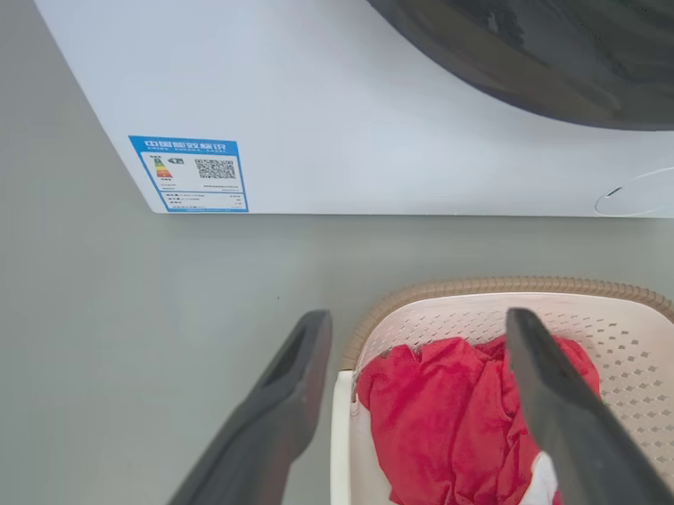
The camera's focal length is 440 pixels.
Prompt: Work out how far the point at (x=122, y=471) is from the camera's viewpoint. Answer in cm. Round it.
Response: 36 cm.

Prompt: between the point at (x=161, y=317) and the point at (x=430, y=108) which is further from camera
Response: The point at (x=161, y=317).

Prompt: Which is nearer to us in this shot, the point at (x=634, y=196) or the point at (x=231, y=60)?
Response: The point at (x=231, y=60).

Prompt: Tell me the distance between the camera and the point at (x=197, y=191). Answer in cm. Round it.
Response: 38 cm.

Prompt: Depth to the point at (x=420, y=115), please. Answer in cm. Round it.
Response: 28 cm.

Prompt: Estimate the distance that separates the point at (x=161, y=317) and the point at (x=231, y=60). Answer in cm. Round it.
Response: 25 cm.

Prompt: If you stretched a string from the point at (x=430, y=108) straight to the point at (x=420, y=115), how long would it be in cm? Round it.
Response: 1 cm.

